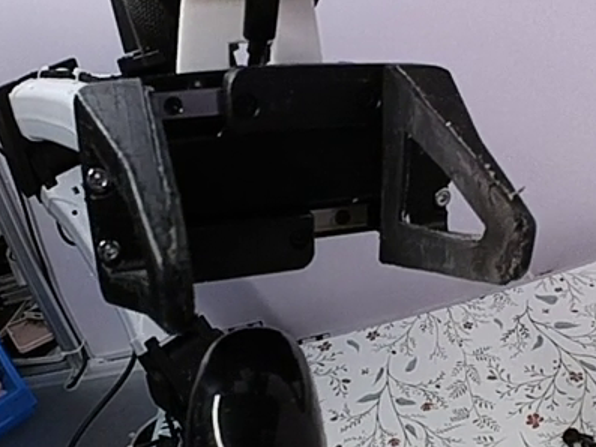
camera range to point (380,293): 29 inches
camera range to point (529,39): 24 inches
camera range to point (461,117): 5 inches
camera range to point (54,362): 30 inches
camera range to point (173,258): 3 inches
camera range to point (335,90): 6 inches
